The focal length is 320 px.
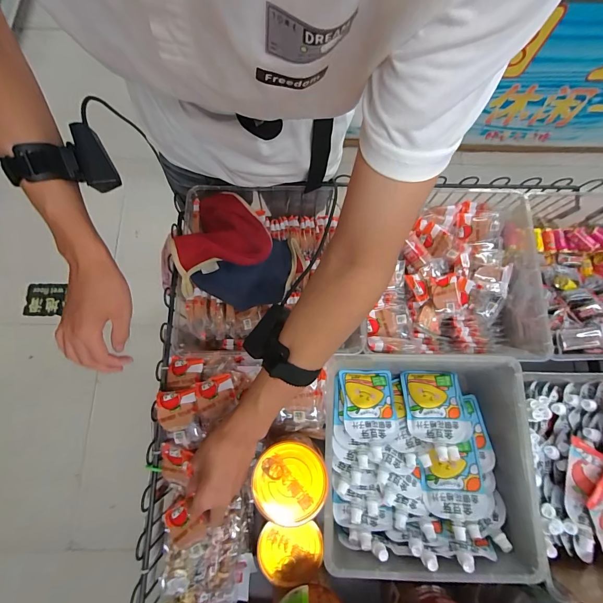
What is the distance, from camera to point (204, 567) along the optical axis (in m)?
0.455

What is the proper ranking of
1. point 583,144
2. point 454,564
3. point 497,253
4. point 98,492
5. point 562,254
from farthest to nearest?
point 583,144
point 98,492
point 562,254
point 497,253
point 454,564

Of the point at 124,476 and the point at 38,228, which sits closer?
the point at 124,476

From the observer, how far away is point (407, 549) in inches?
18.58

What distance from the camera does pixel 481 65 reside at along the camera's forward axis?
0.178 m

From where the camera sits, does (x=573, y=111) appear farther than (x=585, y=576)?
Yes

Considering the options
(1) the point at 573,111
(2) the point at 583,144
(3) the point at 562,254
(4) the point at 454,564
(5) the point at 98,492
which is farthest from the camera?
(2) the point at 583,144

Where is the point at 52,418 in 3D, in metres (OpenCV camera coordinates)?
(-1.062, 0.499, 1.372)

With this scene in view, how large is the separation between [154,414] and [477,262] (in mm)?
613

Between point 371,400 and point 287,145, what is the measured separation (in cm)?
43.5

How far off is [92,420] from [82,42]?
4.490 feet

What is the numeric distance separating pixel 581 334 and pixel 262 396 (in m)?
0.625

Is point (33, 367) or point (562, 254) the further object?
point (33, 367)

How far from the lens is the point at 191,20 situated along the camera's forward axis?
201mm

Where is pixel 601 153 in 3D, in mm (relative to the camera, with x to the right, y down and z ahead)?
(1510, -748, 1622)

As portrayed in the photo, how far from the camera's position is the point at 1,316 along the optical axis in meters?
1.371

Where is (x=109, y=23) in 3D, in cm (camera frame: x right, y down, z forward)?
(-13.6, -19.7, 22.8)

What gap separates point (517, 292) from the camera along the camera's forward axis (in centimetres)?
64.1

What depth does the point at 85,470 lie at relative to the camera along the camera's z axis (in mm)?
1180

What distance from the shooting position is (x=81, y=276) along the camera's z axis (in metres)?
0.355

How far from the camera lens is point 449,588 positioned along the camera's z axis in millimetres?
493

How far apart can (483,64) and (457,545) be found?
578 mm

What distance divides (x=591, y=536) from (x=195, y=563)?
57.8 centimetres
